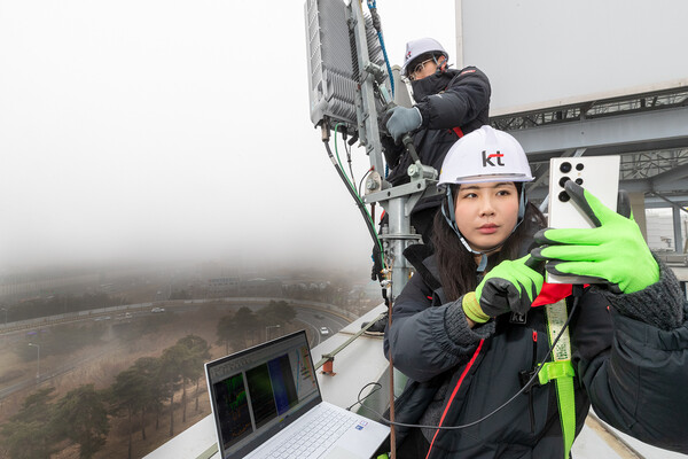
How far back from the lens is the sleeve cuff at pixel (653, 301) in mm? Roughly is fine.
The sleeve cuff at pixel (653, 301) appears at a camera distance of 439 millimeters.
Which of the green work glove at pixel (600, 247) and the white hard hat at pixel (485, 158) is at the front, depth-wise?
Comparing the green work glove at pixel (600, 247) with the white hard hat at pixel (485, 158), the nearer to the camera is the green work glove.
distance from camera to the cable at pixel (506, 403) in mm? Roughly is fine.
The camera sees the cable at pixel (506, 403) at a depth of 557 millimeters.
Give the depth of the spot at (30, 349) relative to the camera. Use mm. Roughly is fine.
As far as I can tell, the spot at (30, 349) is 813 millimeters from the camera.
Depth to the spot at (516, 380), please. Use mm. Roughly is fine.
The spot at (516, 380) appears at a camera distance of 605 millimeters.
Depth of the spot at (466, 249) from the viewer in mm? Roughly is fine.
From the viewpoint of this photo, the spot at (466, 249) is 739 millimeters away.
